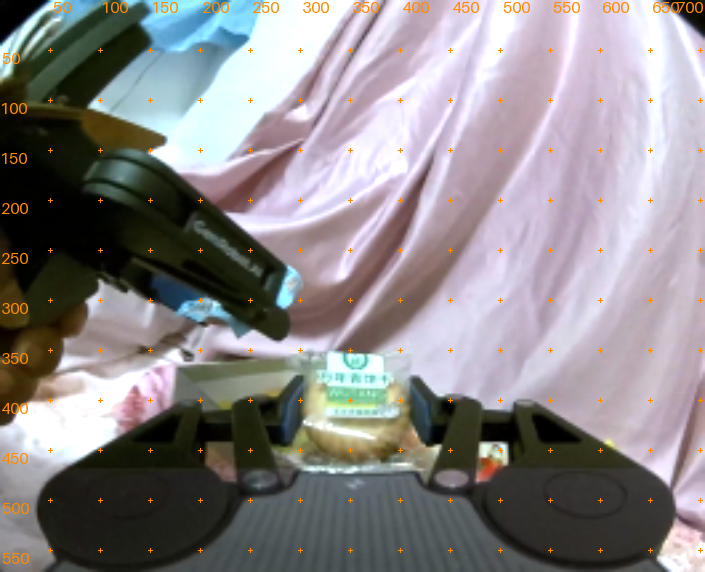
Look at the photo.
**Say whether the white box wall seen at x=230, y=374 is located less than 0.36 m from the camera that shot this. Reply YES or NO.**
YES.

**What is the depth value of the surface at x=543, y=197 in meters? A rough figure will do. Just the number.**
0.44

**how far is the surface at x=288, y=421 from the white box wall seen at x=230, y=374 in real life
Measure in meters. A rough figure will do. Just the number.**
0.20

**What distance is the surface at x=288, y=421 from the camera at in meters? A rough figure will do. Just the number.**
0.10

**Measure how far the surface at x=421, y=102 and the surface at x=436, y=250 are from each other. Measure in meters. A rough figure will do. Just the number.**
0.27

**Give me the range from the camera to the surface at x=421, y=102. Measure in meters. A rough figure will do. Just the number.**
0.47

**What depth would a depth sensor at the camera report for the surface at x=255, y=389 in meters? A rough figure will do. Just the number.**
0.30

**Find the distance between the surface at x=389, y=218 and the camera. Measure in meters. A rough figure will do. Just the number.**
0.41

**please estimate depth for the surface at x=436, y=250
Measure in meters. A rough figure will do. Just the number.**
0.45

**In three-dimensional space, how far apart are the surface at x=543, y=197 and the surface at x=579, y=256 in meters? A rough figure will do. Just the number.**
0.13

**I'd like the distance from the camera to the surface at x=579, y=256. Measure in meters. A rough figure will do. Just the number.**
0.36

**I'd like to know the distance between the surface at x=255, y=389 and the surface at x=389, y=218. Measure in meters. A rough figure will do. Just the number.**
0.26

